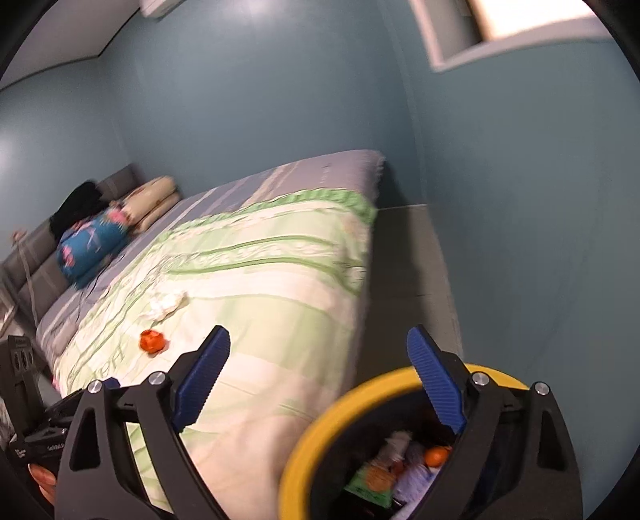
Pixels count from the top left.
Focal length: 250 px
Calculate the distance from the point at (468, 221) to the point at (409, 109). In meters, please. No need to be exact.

1.1 m

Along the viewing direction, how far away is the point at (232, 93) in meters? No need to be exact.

1.4 m

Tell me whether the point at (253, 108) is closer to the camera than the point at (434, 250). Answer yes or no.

No

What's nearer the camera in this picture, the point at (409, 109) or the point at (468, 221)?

The point at (468, 221)

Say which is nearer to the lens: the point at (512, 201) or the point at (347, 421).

The point at (347, 421)

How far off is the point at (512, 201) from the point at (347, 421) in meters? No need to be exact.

0.4 m

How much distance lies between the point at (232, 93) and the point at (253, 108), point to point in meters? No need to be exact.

0.2 m

